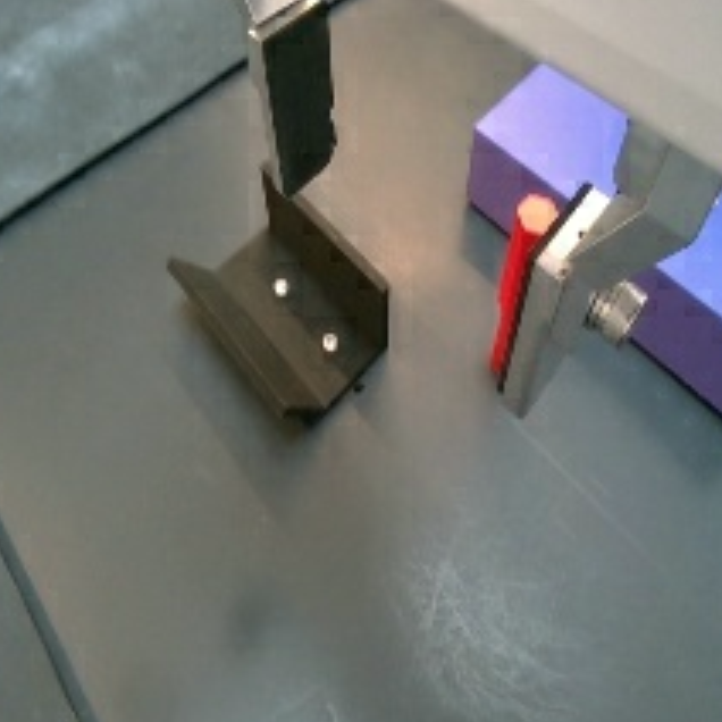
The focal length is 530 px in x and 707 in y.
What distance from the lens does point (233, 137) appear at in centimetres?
45.4

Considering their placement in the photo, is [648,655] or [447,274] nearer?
[648,655]

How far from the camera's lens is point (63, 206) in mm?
422

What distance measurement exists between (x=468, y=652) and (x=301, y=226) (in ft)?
0.73

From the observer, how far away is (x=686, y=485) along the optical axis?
0.31 m

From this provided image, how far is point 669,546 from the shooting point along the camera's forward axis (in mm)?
291

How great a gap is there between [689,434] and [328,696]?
24.5 cm

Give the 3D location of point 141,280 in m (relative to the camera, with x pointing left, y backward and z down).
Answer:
(0.158, -0.387, -0.043)

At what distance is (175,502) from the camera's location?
1.025 feet

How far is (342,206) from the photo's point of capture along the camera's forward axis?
16.34 inches

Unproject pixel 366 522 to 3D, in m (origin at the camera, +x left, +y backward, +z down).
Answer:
(-0.003, -0.303, 0.069)

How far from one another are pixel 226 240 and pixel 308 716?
25.7 centimetres

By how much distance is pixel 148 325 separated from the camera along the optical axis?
36.9 centimetres

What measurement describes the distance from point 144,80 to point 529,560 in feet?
1.37

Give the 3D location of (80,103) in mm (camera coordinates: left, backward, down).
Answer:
(227, -435, -156)

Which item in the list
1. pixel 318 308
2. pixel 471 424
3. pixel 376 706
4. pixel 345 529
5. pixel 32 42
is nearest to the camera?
pixel 376 706

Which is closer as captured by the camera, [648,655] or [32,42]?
[648,655]

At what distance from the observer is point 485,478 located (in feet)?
1.03

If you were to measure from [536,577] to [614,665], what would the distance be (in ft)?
0.16

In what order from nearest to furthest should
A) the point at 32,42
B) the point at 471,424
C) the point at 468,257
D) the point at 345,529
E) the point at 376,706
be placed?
1. the point at 376,706
2. the point at 345,529
3. the point at 471,424
4. the point at 468,257
5. the point at 32,42

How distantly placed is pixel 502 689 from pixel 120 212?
367 mm

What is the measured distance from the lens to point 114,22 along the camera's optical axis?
0.45 m

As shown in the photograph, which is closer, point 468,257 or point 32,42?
point 468,257
